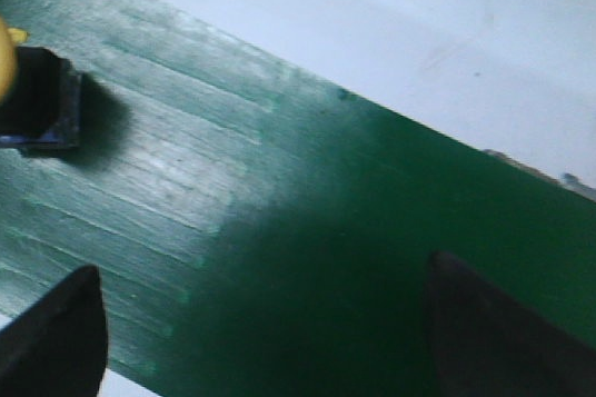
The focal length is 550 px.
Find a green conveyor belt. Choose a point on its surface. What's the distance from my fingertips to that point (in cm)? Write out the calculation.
Where the fingertips would meet: at (272, 303), depth ≈ 11.7 cm
Green conveyor belt: at (260, 212), depth ≈ 22.7 cm
Forward = object depth - fingertip depth = 22.7 - 11.7 = 11.0 cm
Right of the fingertips ≈ -0.2 cm
Down from the fingertips ≈ -0.7 cm
Total distance = sqrt(forward^2 + right^2 + down^2) = sqrt(11.0^2 + (-0.2)^2 + (-0.7)^2) = 11.0 cm
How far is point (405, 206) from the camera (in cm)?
22.8
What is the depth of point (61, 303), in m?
0.094
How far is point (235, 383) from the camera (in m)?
0.219
